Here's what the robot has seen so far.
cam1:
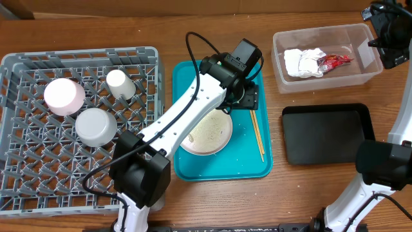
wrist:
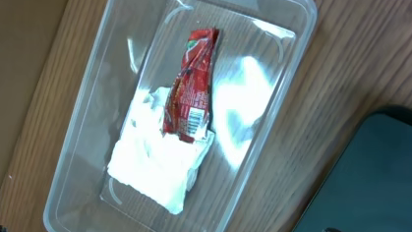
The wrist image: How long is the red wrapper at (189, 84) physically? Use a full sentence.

The longest visible dimension of the red wrapper at (189, 84) is 5.1 inches.

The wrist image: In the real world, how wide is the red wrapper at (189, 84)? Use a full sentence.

Edge to edge, the red wrapper at (189, 84) spans 1.7 inches.

